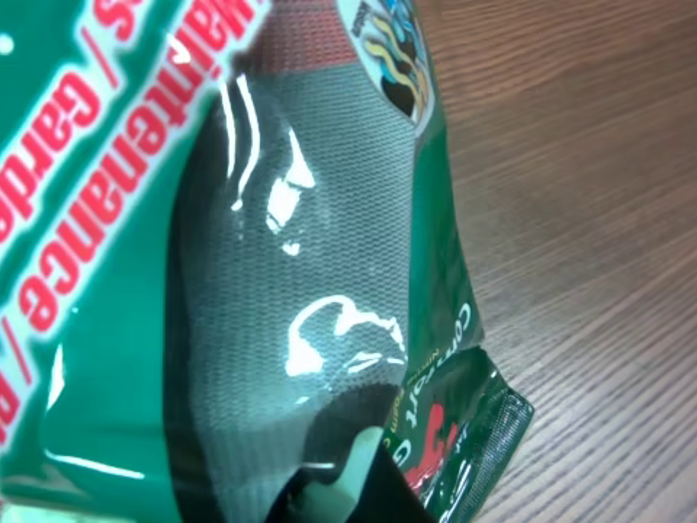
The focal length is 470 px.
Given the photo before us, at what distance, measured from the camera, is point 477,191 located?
0.22 meters

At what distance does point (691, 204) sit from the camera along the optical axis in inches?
11.32

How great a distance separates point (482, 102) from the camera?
8.81 inches

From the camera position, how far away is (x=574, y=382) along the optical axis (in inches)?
9.52

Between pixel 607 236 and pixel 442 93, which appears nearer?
pixel 442 93

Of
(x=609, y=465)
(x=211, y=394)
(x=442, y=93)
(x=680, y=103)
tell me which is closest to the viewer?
(x=211, y=394)

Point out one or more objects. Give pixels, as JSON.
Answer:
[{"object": "package", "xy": [99, 362]}]

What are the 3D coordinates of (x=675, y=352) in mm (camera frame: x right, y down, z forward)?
(179, 50, 276)

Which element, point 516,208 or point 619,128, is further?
point 619,128

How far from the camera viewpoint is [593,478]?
245 millimetres

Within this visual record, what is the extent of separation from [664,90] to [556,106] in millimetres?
85

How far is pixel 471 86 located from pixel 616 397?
0.17m

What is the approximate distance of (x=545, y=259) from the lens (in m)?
0.24

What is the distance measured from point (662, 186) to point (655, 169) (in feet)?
0.04

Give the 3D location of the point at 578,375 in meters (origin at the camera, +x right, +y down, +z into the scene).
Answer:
(0.113, 0.056, 0.243)

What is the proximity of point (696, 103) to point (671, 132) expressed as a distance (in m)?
0.03

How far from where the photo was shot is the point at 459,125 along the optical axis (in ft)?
0.71

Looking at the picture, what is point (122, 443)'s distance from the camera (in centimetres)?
6.2
